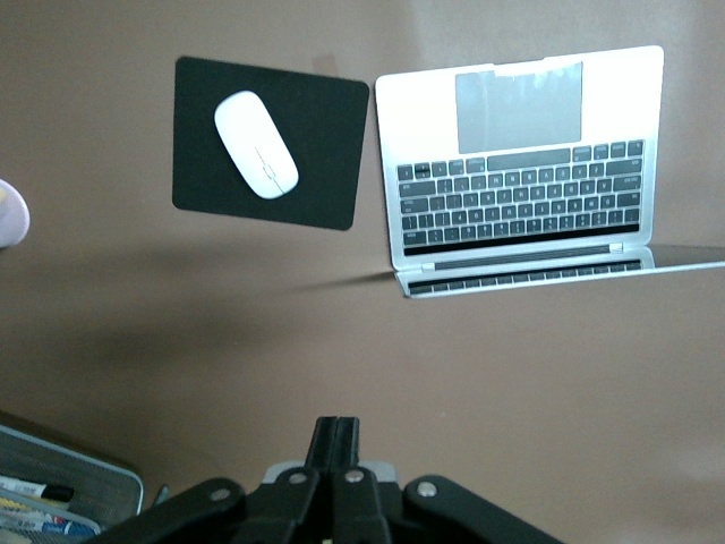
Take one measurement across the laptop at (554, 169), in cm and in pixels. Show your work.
Actual size ≈ 29.9 cm
Endpoints: (385, 188), (655, 159)
Apparent size = sqrt((655 - 385)^2 + (188 - 159)^2) = 272 px
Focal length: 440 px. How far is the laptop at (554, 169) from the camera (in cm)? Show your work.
Depth = focal length * actual size / apparent size = 440 * 29.9 / 272 = 48.4 cm
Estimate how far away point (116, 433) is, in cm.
57.3
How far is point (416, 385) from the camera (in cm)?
55.7
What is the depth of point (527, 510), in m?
0.609
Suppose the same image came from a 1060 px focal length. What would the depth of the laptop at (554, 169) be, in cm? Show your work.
Depth = focal length * actual size / apparent size = 1060 * 29.9 / 272 = 116.5 cm
